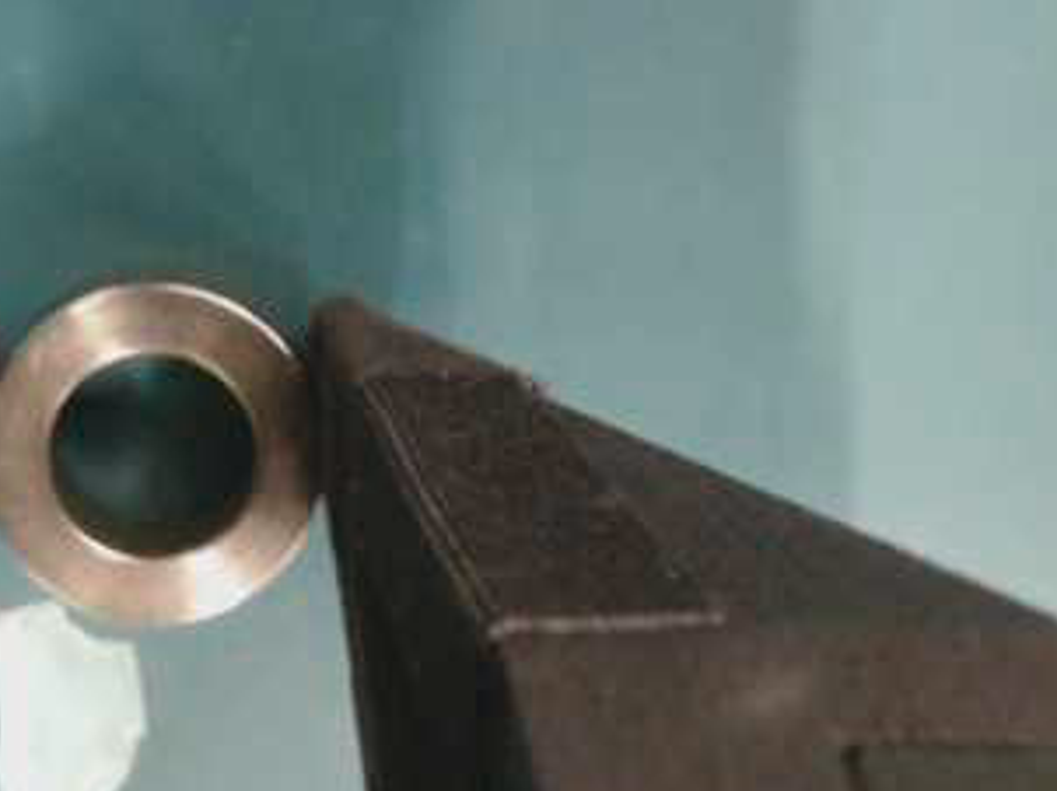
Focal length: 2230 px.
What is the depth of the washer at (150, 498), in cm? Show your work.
Real size ≈ 2.3 cm
Endpoints: (150, 285), (150, 624)
Apparent size = 624 - 285 = 339 px
Distance = focal length × real size / apparent size = 2230 × 2.3 / 339 = 15.1 cm
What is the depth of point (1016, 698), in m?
0.073
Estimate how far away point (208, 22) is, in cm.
14.8
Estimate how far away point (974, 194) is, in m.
0.151
